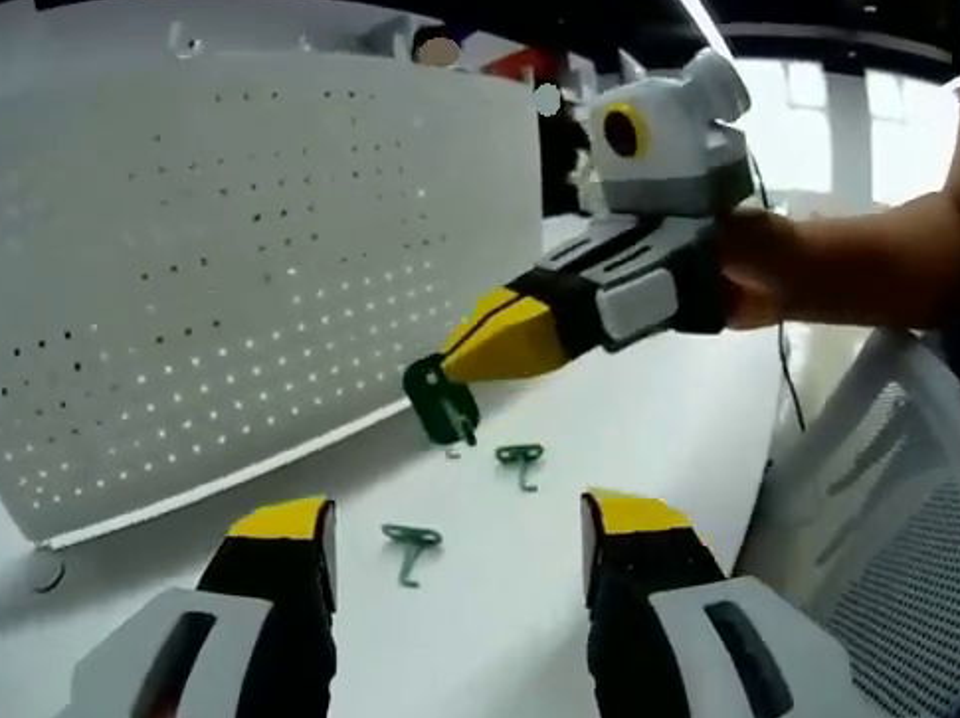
The green hook at <442, 402> and the pegboard at <208, 254>: which is further from the camera?
Answer:
The pegboard.
Do you know how wide the green hook at <442, 402> is? A rough figure will do.
Answer:
My estimate is 24 mm.
